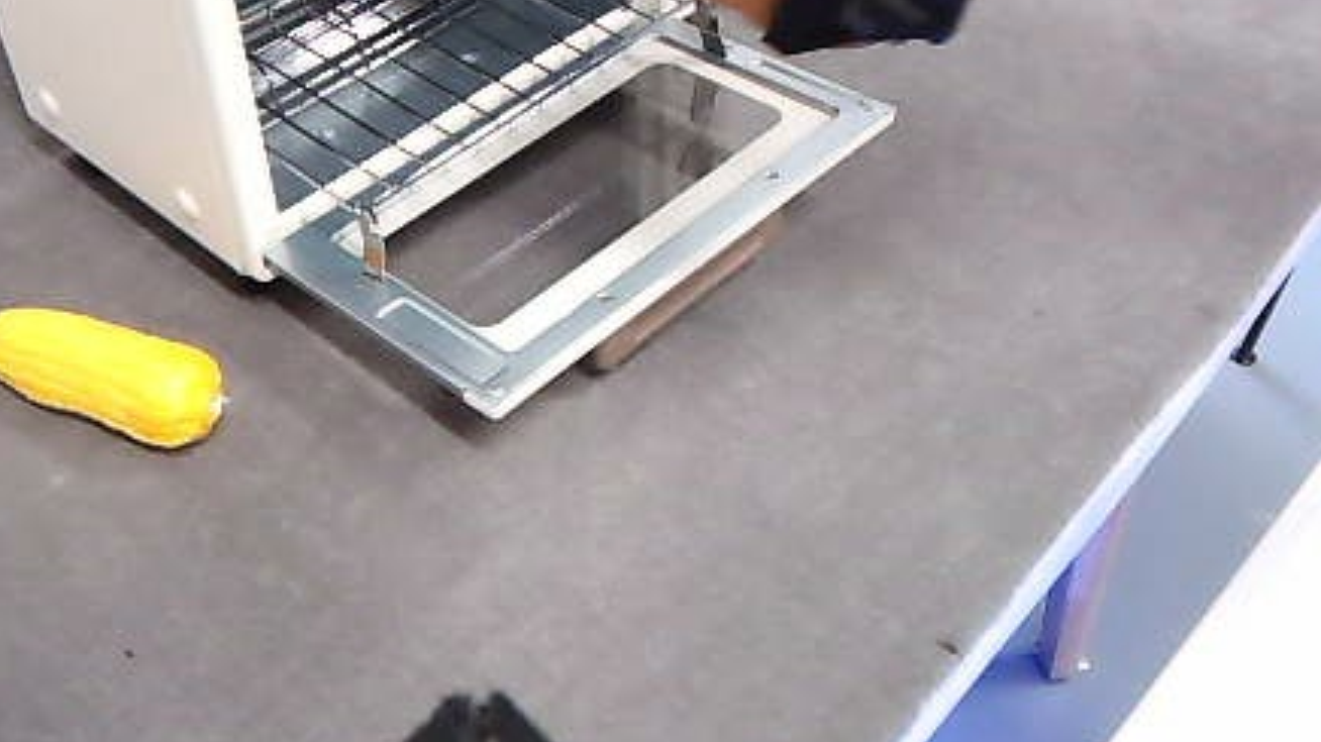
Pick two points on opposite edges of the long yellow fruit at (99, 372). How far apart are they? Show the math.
Real size ≈ 4.3 cm
Edges: (87, 416), (113, 326)
Apparent size = sqrt((113 - 87)^2 + (416 - 326)^2) = 94 px
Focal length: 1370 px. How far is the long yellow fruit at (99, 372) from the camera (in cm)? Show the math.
Depth = focal length * real size / apparent size = 1370 * 4.3 / 94 = 62.7 cm
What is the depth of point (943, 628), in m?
0.546
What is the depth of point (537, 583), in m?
0.572
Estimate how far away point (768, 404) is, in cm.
63.0
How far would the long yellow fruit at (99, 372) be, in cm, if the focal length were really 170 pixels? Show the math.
Depth = focal length * real size / apparent size = 170 * 4.3 / 94 = 7.8 cm
